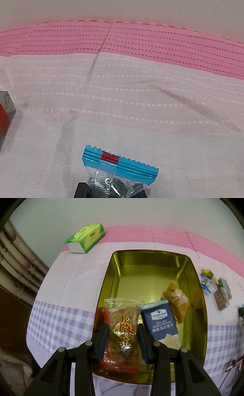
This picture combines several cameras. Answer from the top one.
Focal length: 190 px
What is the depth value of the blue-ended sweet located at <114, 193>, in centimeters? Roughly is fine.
9 centimeters
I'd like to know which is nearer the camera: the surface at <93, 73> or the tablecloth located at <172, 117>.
The tablecloth located at <172, 117>
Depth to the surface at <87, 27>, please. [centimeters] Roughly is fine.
34 centimeters
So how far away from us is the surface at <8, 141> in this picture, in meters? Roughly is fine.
0.14 meters
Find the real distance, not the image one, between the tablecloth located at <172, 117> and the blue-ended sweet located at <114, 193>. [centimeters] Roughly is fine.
10 centimeters
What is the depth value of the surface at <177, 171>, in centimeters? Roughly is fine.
13 centimeters
